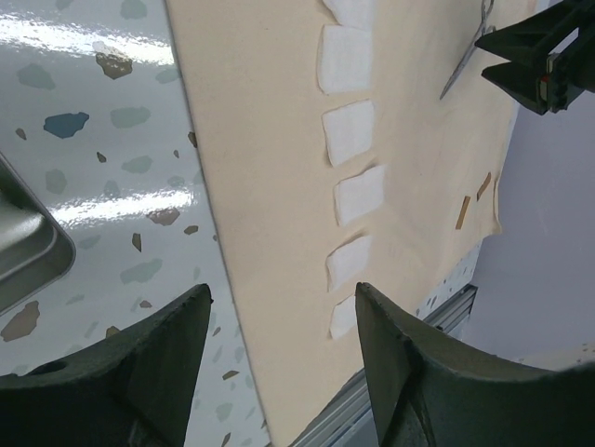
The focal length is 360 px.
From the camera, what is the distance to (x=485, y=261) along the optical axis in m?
0.828

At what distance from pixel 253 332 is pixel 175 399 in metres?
0.216

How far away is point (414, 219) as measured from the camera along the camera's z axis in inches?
19.05

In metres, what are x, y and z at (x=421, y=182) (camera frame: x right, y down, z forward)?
(0.151, -0.057, 0.464)

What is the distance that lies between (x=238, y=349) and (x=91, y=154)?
0.197 metres

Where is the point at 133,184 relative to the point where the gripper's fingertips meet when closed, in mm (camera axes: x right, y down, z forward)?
(-87, -48, 54)

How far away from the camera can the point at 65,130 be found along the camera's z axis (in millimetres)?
171

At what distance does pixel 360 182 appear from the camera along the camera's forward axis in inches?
13.92

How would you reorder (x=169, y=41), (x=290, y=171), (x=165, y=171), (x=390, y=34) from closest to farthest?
(x=169, y=41) < (x=165, y=171) < (x=290, y=171) < (x=390, y=34)

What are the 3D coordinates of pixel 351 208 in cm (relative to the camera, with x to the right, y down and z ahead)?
(4.8, -1.8, 36.1)

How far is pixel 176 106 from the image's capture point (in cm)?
20.6

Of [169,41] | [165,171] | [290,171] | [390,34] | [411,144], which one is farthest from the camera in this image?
[411,144]

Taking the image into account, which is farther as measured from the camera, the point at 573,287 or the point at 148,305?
the point at 573,287

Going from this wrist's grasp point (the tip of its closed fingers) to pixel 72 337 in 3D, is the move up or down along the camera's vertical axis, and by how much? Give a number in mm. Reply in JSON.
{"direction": "down", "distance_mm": 38}

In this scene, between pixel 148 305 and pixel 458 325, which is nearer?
pixel 148 305

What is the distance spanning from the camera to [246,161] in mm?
253

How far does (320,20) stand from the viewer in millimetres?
261

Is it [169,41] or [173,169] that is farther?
[173,169]

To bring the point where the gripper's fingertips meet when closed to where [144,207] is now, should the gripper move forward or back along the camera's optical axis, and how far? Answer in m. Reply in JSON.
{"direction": "forward", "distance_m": 0.063}

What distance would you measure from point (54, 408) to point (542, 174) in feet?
2.787

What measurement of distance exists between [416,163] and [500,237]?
18.63 inches

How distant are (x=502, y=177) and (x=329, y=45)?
636 mm

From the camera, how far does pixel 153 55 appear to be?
0.621ft

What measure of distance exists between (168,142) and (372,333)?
16.0cm

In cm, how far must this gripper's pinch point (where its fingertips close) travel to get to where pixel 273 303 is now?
17.9

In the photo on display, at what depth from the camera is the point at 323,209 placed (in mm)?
331

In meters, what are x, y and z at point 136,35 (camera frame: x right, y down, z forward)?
(-0.084, -0.096, 0.180)
